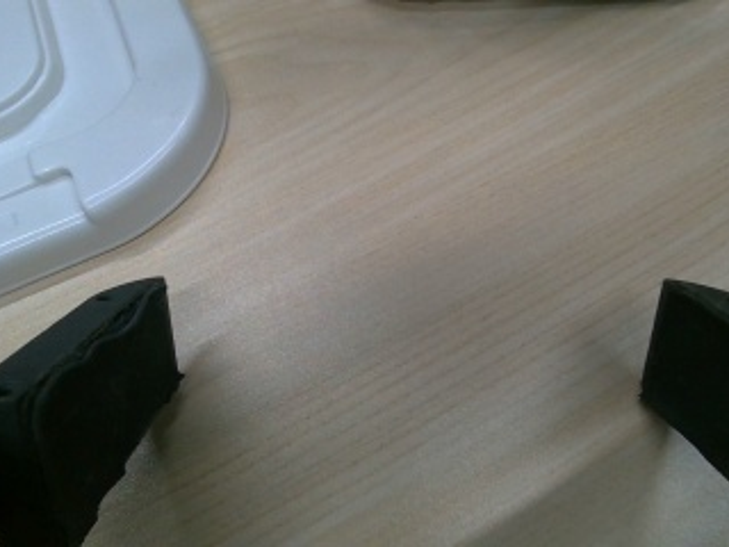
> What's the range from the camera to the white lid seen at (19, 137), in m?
0.117 meters
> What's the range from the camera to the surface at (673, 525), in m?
0.088 meters
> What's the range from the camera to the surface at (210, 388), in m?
0.098 meters
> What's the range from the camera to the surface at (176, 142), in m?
0.110 meters
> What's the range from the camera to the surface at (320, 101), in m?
0.131 meters
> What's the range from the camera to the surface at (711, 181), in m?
0.120 meters
